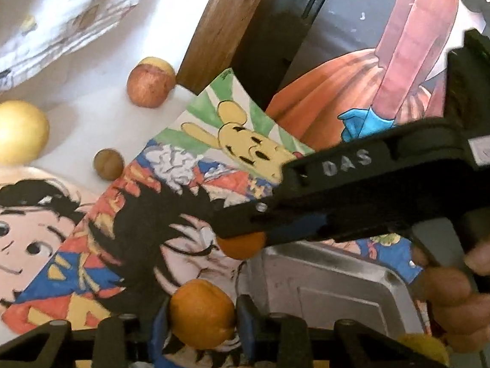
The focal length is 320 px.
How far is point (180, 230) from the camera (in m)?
0.26
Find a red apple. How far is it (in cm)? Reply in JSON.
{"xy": [151, 85], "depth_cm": 39.0}
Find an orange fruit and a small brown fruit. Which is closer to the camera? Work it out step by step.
Orange fruit: at (199, 307), depth ≈ 13.0 cm
Small brown fruit: at (109, 164), depth ≈ 25.7 cm
Comparison: 13.0 < 25.7
Closer: orange fruit
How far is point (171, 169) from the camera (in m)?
0.32
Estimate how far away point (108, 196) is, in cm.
24.8
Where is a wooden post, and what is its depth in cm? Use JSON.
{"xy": [229, 7], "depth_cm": 41.0}
